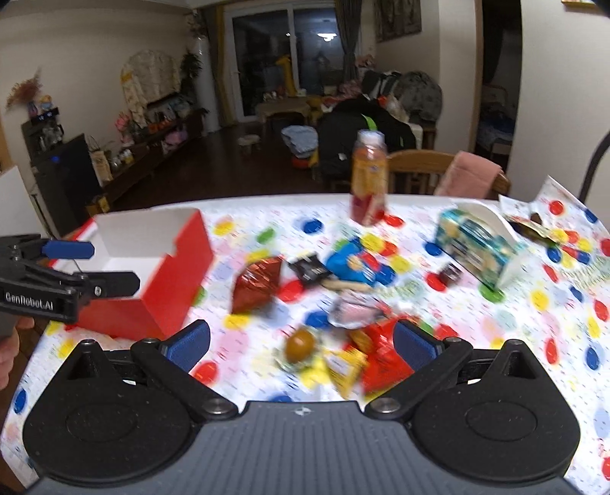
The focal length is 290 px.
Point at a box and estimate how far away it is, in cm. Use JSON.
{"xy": [128, 245], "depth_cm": 52.7}
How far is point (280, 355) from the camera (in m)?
0.345
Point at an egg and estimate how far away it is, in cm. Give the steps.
Location: (299, 348)
Edges: (286, 359), (312, 333)
Span in pixels = √((312 - 286)² + (359 - 333)²) = 37 px
Physical span ≈ 4.6 cm
Distance = focal length · physical span / span in pixels = 290 · 4.6 / 37 = 36.1 cm
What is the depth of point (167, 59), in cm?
307.7
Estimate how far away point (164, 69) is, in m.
3.066
